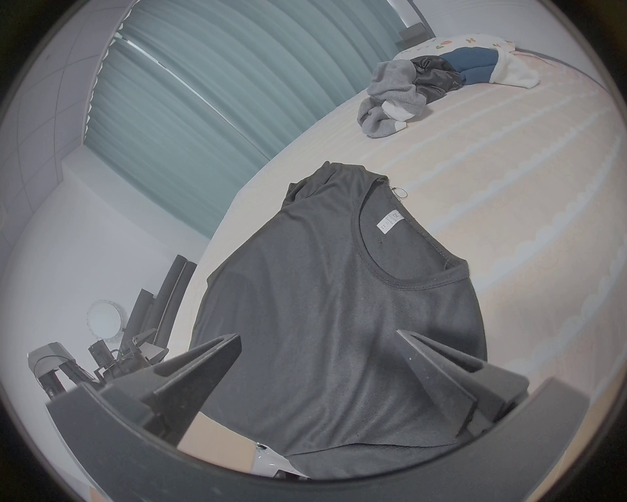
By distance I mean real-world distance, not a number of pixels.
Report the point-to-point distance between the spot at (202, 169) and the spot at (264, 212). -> ~67.7 inches
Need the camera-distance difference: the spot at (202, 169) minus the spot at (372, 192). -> ~53.8 inches
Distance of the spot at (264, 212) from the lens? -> ~21.9 inches
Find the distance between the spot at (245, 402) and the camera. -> ~7.4 inches
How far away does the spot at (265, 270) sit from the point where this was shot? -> ~13.1 inches
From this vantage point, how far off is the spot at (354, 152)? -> ~14.2 inches
